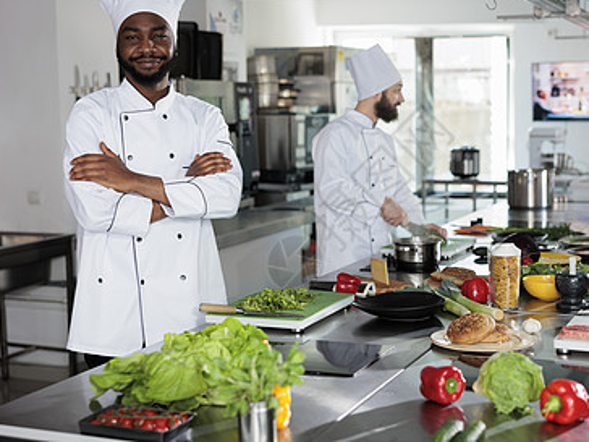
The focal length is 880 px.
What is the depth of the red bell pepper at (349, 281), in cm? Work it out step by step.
Opposite edges: (335, 283), (360, 283)
Physical size ~ 8.0 cm
Apparent size = 360 - 335 = 25 px
Distance from the camera = focal length * physical size / apparent size = 880 * 8.0 / 25 = 281.6 cm
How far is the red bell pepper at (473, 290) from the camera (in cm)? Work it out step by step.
Opposite edges: (461, 290), (489, 290)
Physical size ~ 8.5 cm
Apparent size = 489 - 461 = 28 px
Distance from the camera = focal length * physical size / apparent size = 880 * 8.5 / 28 = 267.1 cm
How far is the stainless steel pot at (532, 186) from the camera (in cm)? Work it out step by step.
Opposite edges: (507, 189), (553, 189)
Physical size ~ 29.3 cm
Apparent size = 553 - 507 = 46 px
Distance from the camera = focal length * physical size / apparent size = 880 * 29.3 / 46 = 560.5 cm
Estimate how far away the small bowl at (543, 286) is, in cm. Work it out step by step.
Opposite edges: (523, 287), (556, 287)
Physical size ~ 10.1 cm
Apparent size = 556 - 523 = 33 px
Distance from the camera = focal length * physical size / apparent size = 880 * 10.1 / 33 = 269.3 cm
